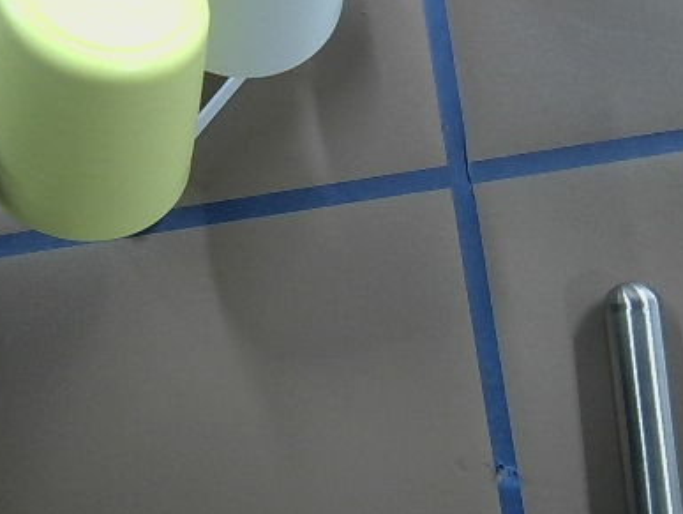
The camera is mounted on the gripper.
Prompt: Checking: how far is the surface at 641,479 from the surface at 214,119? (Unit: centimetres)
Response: 24.2 cm

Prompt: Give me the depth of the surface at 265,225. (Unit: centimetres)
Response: 36.8 cm

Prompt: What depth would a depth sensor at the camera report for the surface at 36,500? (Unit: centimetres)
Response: 36.2 cm

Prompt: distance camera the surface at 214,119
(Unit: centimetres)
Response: 37.2 cm

